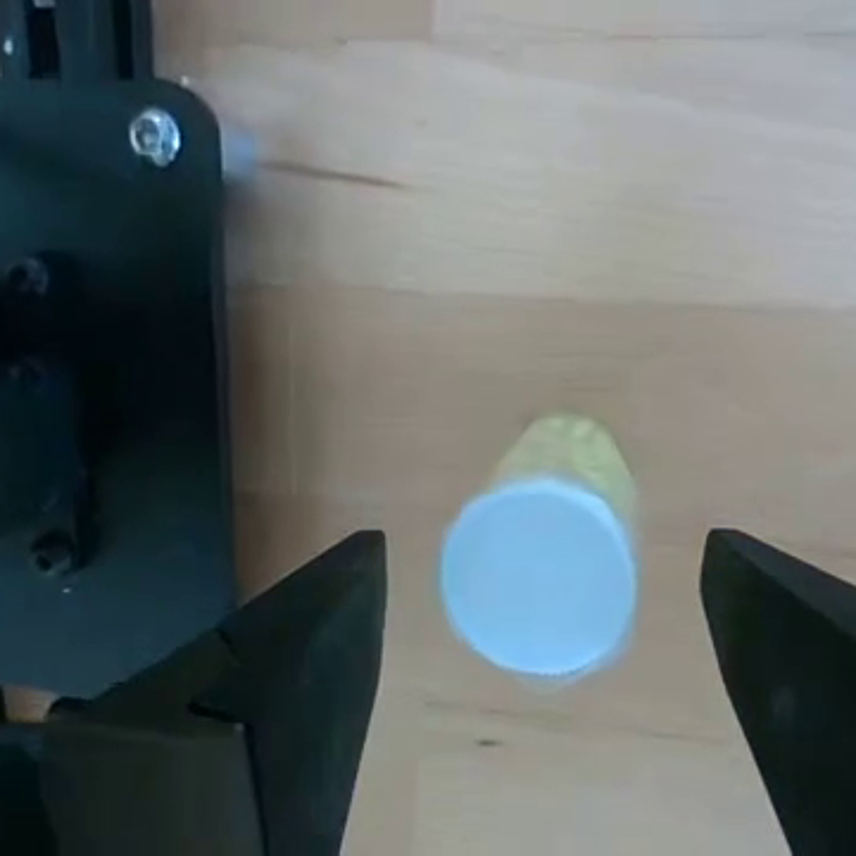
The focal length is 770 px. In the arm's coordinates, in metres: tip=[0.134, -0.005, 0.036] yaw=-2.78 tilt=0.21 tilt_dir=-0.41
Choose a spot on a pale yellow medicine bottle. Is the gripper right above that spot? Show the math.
Pale yellow medicine bottle: pixel (536, 569)
Where the gripper would land: (539, 569)
Offset right in the picture ~ 0.000 m
Offset up in the picture ~ 0.003 m
Picture right, in the arm's axes = (cos(yaw), sin(yaw)) = (cos(-2.78), sin(-2.78)) = (-0.935, -0.354)
Picture up, in the arm's axes = (-sin(yaw), cos(yaw)) = (0.354, -0.935)
Move = offset right * picture right + offset up * picture up = 0.000 * (-0.935, -0.354) + 0.003 * (0.354, -0.935) = (0.001, -0.003) m
New position = tip + move = (0.134, -0.005) + (0.001, -0.003) = (0.135, -0.008) m
Distance to move = sqrt(0.001**2 + (-0.003)**2) = 0.003 m
Lined up (within 0.02 m)? 0.003 < 0.02, so yes
